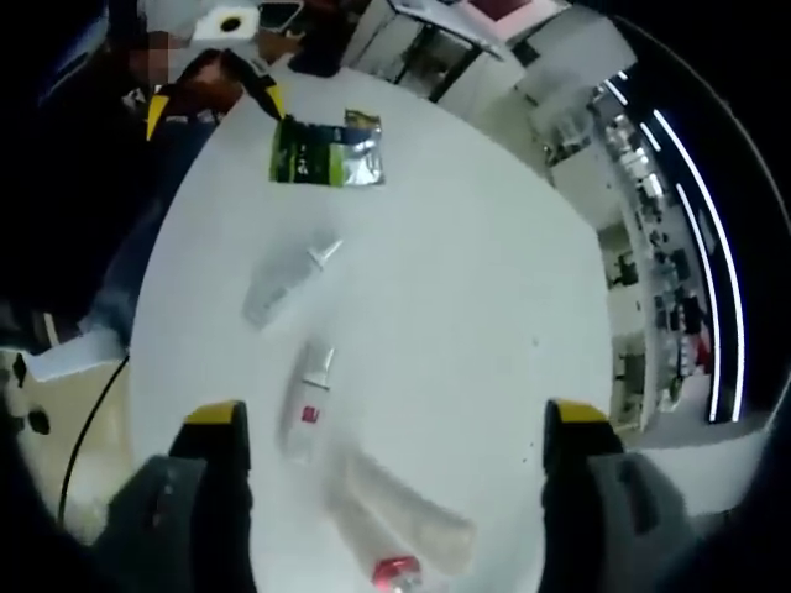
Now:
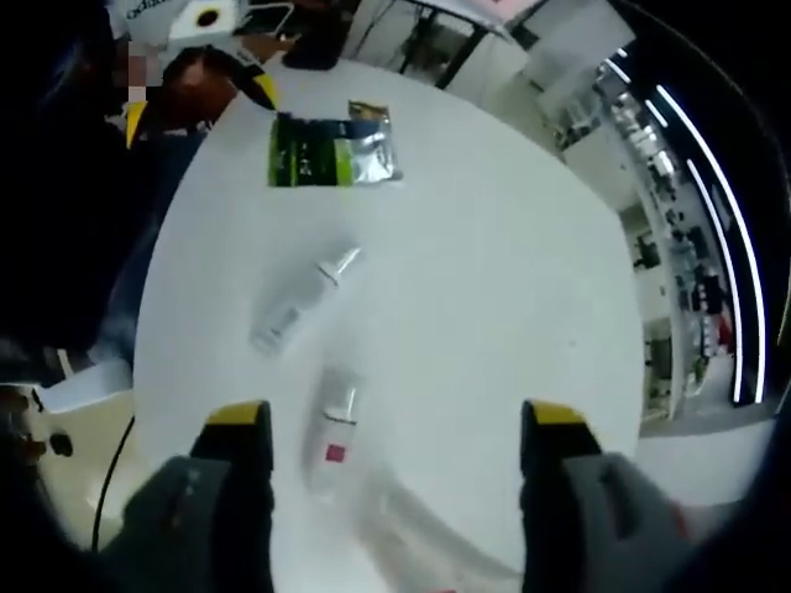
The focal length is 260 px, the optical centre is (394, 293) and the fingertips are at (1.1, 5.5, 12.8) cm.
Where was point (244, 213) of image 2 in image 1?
[245, 202]
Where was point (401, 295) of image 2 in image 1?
[376, 283]
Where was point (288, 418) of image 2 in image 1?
[271, 383]
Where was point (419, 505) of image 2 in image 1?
[384, 471]
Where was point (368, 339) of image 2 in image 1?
[345, 317]
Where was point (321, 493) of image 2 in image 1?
[296, 456]
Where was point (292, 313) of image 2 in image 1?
[281, 290]
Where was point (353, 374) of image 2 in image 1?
[331, 346]
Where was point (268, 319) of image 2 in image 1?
[260, 295]
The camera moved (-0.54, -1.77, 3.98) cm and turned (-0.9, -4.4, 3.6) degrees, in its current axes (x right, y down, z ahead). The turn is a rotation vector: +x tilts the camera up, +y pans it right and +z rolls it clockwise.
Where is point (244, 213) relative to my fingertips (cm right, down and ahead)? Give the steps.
Same point in image 1: (245, 202)
Lens distortion: too large to triangulate
Depth by eye: about 22.2 cm
Right of the camera: about -15.1 cm
Down from the camera: about -8.1 cm
From the fingertips = (right, down, depth) - fingertips = (-15.1, -8.1, 22.2) - (1.1, 5.5, 12.8) = (-16.2, -13.6, 9.4) cm
Between the fingers? no
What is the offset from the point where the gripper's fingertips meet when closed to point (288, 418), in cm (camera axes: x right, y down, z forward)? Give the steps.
Same point in image 1: (271, 383)
Lens distortion: too large to triangulate
Depth by eye: about 19.7 cm
Right of the camera: about -9.3 cm
Down from the camera: about 11.0 cm
From the fingertips = (right, down, depth) - fingertips = (-9.3, 11.0, 19.7) - (1.1, 5.5, 12.8) = (-10.4, 5.5, 6.9) cm
Between the fingers? no
